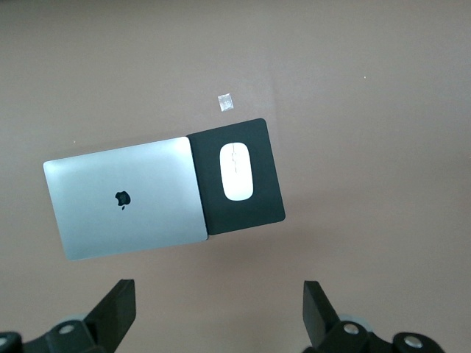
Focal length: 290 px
[INFO] finger-to-silver laptop gap (meters): 0.448
[INFO] alignment offset from the gripper's centerline to the white mouse (meters; count left and up as positive): [-0.003, 0.069]
[INFO] remaining fingertip advance to the white mouse (meters): 0.399
